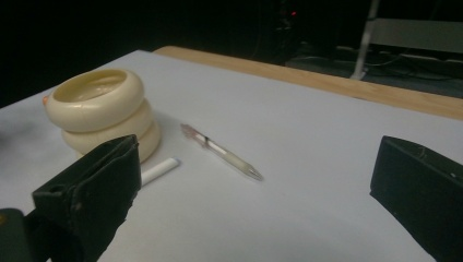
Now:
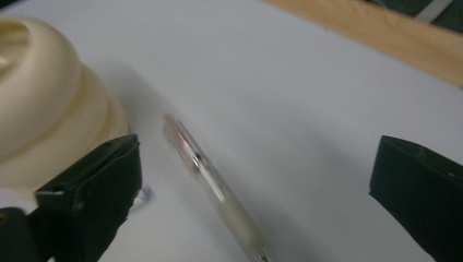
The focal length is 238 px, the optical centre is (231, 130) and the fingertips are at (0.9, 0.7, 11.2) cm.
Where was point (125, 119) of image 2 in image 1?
[159, 131]
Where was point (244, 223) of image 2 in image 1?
[239, 160]
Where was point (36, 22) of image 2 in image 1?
[131, 73]
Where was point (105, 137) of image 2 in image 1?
[145, 138]
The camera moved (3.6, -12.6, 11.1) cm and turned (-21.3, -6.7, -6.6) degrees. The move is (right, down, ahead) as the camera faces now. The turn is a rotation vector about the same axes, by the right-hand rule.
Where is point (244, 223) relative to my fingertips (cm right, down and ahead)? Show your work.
Match in image 1: (239, 160)
Lens distortion: small
With the camera's turn undone = (239, 160) rotated by (21.3, 6.7, 6.6) degrees = (269, 73)
Parallax in y = 73 - 223 = -150 px
Pixels from centre = 73 - 130 = -57 px
Depth = (focal length * move down - pixels from centre * move ahead) / parallax = (238 * (-12.6) - (-57) * 11.1) / (-150) = (-2998.8 - (-632.7)) / (-150) = -2366.1 / (-150) = 15.8 cm
Right of the camera = (x - centre x) * depth / focal length = (244 - 231) * 15.8 / 238 = 0.9 cm
Down from the camera = (y - centre y) * depth / focal length = (223 - 130) * 15.8 / 238 = 6.2 cm
From the fingertips = (right, down, depth) - fingertips = (0.9, 6.2, 15.8) - (0.9, 0.7, 11.2) = (0.0, 5.5, 4.6) cm
Between the fingers? no
